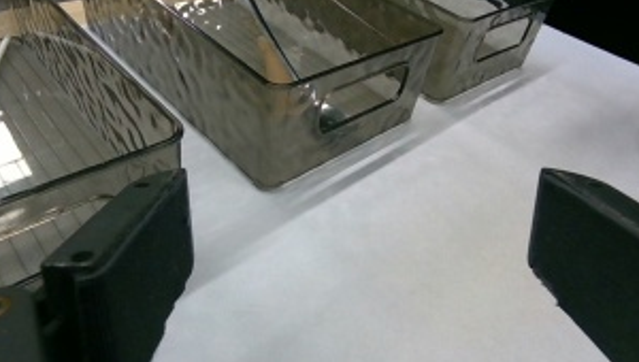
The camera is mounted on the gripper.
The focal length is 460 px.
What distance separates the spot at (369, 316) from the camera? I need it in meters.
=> Approx. 0.232 m
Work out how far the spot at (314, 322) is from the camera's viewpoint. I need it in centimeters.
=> Approx. 22.6 cm
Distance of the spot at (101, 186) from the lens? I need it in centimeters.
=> Approx. 17.9 cm
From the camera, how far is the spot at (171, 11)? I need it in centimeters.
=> Approx. 27.5 cm
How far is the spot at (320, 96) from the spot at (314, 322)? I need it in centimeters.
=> Approx. 11.9 cm
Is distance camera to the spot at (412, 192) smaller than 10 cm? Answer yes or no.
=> No
